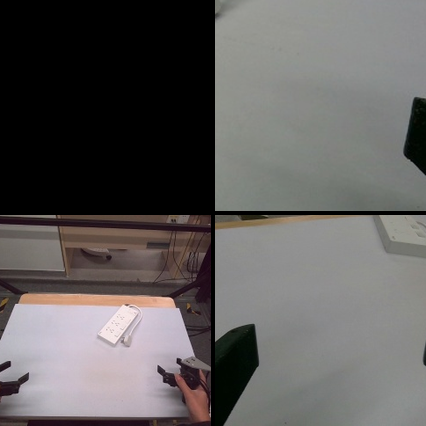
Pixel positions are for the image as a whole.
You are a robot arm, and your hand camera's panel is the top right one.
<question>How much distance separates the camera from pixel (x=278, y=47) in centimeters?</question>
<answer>20.0</answer>
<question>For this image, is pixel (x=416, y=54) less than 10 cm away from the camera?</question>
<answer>No</answer>
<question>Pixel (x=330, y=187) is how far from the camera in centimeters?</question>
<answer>13.4</answer>
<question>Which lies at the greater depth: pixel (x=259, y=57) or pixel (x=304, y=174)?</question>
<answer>pixel (x=259, y=57)</answer>
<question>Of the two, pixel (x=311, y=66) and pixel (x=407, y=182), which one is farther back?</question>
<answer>pixel (x=311, y=66)</answer>
